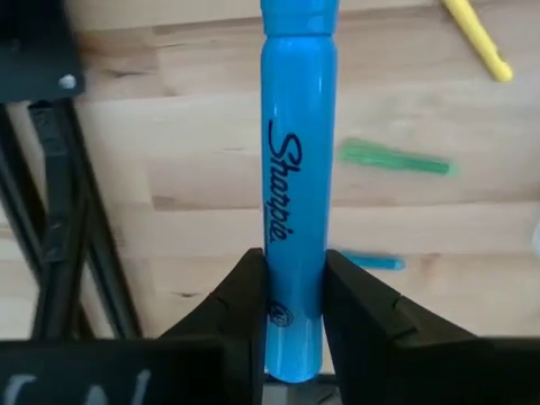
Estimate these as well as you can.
How far off is the point at [334, 212] from the point at [102, 44] (centimeters)? No need to be exact. -> Straight line: 21 cm.
depth from camera for the point at [384, 96]
[centimeters] No need to be exact. -> About 25 cm.
Estimate how far from the lens the point at [379, 251] is. [centimeters] No need to be exact. -> Approximately 31 cm.
How far back from the lens is the point at [73, 123] (centimeters)? No need to be exact. -> Its depth is about 26 cm.
Can you tell how far the point at [359, 127] is from the camera (centimeters)? No need to be exact. -> 26 cm or so.
I want to know how far the point at [334, 212] is from the camera. [centimeters] No need to be exact. -> Close to 29 cm.
